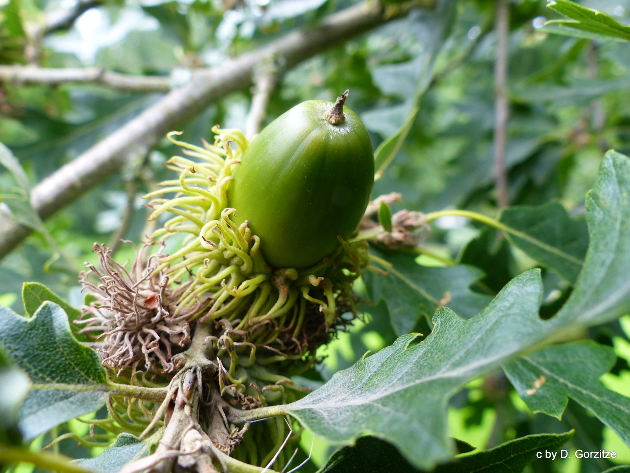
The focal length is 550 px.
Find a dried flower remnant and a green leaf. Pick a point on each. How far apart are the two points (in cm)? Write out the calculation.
Dried flower remnant: pixel (134, 313), depth ≈ 8.3 cm
Green leaf: pixel (423, 375), depth ≈ 6.9 cm
Offset across the image ≈ 4.1 cm
Depth offset = 8.3 - 6.9 = 1.4 cm
Straight-line distance = √(offset across the image² + depth offset²) = √(4.1² + 1.4²) = 4.3 cm
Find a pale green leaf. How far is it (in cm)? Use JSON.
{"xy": [424, 290], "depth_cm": 10.9}
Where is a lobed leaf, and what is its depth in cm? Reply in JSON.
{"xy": [551, 236], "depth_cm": 11.5}
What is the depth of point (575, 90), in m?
0.16
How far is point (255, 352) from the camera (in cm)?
8.5
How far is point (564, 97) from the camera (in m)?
0.16
